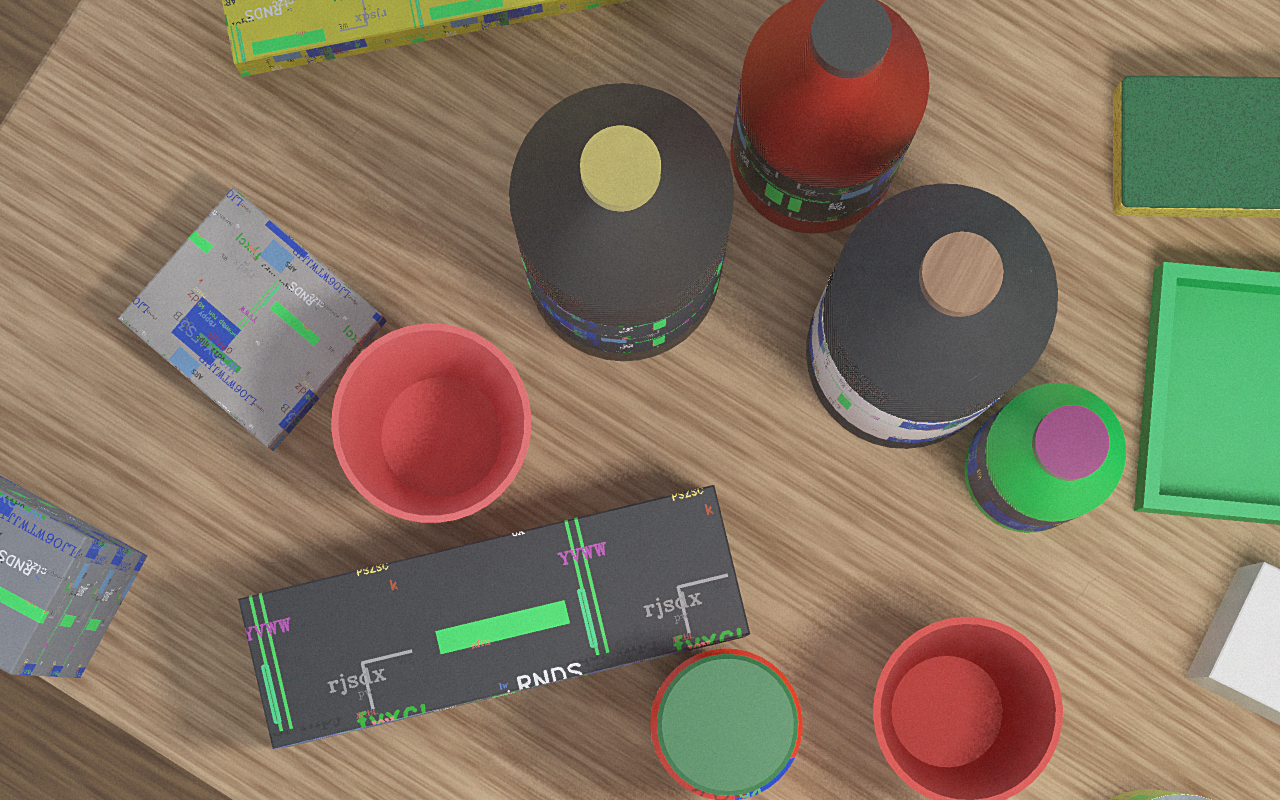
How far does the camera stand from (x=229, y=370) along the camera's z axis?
166.7cm

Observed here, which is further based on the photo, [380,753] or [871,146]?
[380,753]

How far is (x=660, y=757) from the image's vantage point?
1.559m

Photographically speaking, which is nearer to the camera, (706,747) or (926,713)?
(706,747)

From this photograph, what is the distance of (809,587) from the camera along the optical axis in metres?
1.686

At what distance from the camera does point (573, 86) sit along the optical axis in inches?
67.13

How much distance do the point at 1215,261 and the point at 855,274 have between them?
0.306 metres

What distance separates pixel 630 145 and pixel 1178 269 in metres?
0.370

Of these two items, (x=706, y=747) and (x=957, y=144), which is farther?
(x=957, y=144)

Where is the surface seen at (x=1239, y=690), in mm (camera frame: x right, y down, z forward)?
(257, 125, 1610)

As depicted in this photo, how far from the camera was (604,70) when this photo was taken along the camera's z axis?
1706 millimetres

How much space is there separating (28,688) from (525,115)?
922mm

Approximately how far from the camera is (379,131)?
170.3 cm

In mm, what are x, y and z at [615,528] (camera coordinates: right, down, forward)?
(-11, 55, 1621)

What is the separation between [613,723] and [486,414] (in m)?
0.150

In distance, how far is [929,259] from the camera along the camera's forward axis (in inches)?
54.55

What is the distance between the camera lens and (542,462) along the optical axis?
5.548 feet

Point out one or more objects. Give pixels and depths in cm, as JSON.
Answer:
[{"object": "bottle", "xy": [622, 219], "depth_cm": 141.4}]
